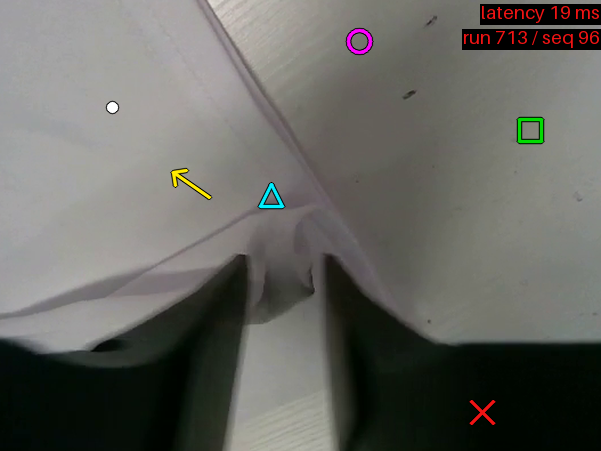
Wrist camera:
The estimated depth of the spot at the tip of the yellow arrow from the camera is 15.6 centimetres.
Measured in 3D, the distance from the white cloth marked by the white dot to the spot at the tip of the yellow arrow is 2.9 centimetres.
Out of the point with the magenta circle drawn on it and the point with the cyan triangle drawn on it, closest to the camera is the point with the magenta circle drawn on it.
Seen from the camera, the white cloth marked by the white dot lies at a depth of 14.5 centimetres.
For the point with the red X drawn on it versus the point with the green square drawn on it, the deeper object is the point with the green square drawn on it.
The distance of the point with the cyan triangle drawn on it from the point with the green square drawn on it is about 9.0 centimetres.
